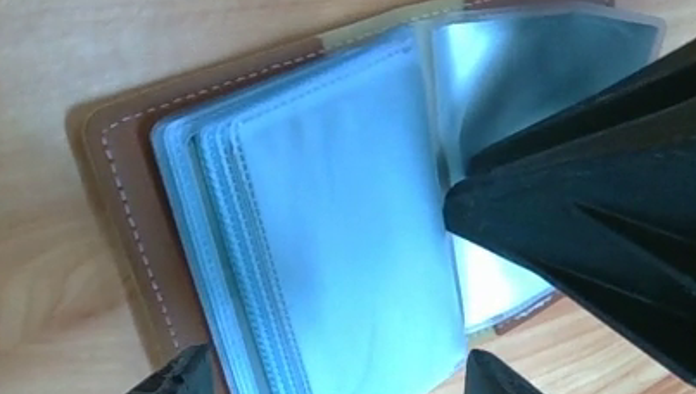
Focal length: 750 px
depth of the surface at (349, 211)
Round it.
~17 centimetres.
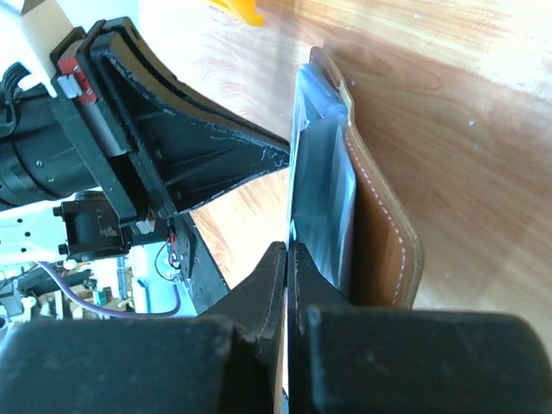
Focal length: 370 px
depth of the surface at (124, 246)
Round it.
~50 centimetres.
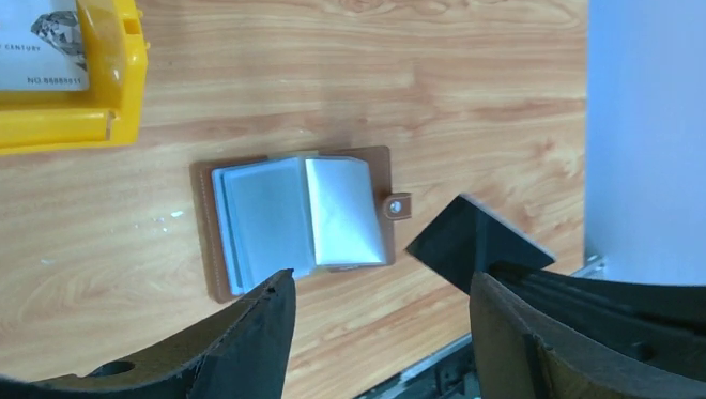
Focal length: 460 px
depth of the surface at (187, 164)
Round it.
~33 centimetres.
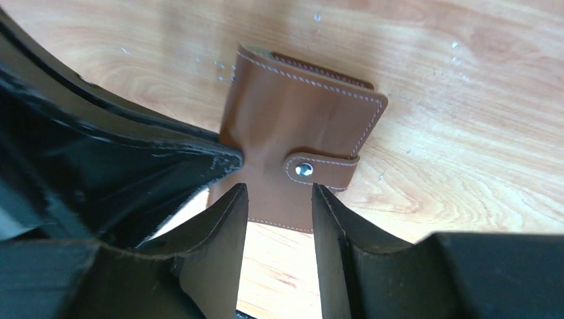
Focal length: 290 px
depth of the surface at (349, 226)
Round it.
~9 centimetres.
